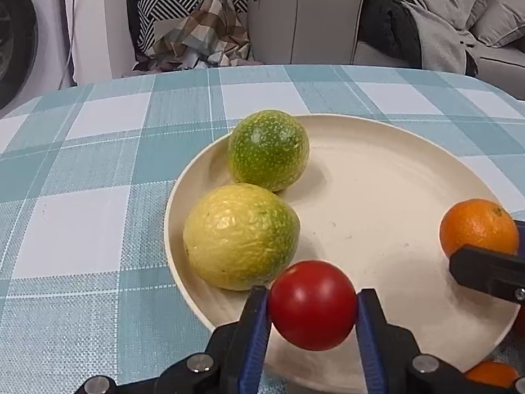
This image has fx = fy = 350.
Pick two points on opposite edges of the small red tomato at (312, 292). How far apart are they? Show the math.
Real span ≈ 3.0 cm
Opposite edges: (312, 260), (312, 350)
Apparent span = 350 − 260 = 90 px
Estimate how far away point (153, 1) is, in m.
1.04
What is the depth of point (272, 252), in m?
0.14
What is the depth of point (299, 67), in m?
0.38
